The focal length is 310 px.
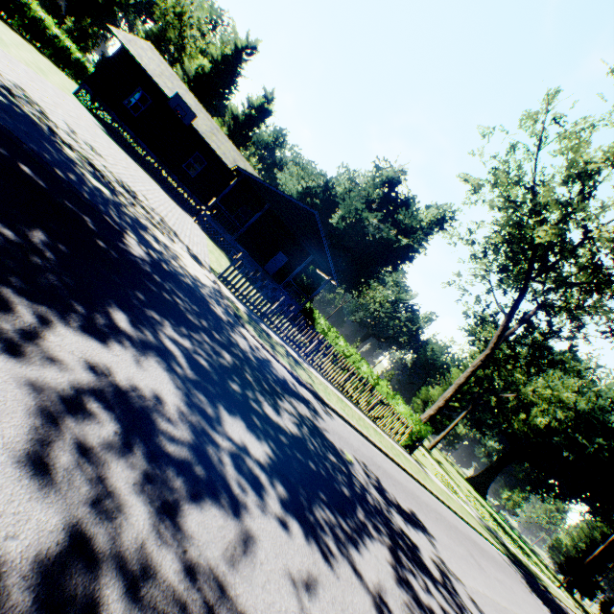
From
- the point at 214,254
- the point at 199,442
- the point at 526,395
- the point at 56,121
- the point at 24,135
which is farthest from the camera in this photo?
the point at 526,395

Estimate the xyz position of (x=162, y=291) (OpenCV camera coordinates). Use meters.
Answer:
(-2.63, -0.29, 5.58)

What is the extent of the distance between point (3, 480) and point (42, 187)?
4947 mm

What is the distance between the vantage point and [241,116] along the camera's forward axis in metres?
56.5

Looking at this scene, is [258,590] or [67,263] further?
[67,263]

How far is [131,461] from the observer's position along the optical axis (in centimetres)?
233

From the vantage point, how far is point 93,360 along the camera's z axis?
2.82 m

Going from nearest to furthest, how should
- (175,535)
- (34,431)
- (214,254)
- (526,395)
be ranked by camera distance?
(34,431), (175,535), (214,254), (526,395)

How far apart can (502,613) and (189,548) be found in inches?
385

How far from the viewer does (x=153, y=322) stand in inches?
172

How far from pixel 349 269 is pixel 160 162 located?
974 inches

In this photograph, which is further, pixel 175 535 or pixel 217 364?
pixel 217 364

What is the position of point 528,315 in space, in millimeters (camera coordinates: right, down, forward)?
(15419, 569, 21406)

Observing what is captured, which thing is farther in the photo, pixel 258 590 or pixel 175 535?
pixel 258 590

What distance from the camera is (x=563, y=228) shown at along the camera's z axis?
50.5ft

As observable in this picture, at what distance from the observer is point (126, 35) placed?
20.1m

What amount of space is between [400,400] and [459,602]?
531 inches

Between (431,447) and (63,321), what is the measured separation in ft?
157

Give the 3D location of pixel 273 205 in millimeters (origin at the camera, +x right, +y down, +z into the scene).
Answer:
(-2299, -7032, 21328)

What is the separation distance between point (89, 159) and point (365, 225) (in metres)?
30.6

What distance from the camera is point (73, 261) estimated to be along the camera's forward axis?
12.6 ft

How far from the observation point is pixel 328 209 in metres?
41.1

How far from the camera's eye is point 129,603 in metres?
1.64
